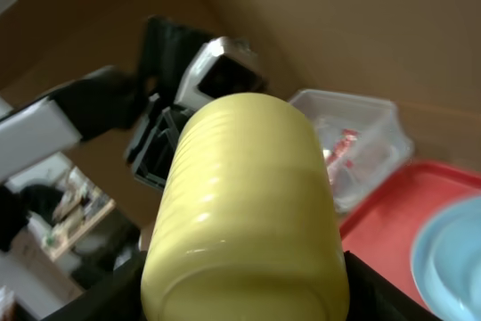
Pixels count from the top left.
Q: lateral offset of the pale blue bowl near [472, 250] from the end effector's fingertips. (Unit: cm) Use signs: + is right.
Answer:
26.6
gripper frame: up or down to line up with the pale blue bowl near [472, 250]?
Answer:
down
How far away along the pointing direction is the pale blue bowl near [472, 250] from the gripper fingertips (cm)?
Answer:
19.2
